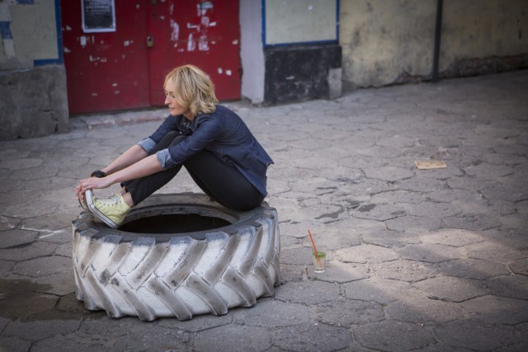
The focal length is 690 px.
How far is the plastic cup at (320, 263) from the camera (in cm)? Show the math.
Edges: (319, 251), (319, 273)
Physical span ~ 12.5 cm
Span in pixels = 273 - 251 = 22 px
Depth = focal length * physical span / span in pixels = 690 * 12.5 / 22 = 392.0 cm
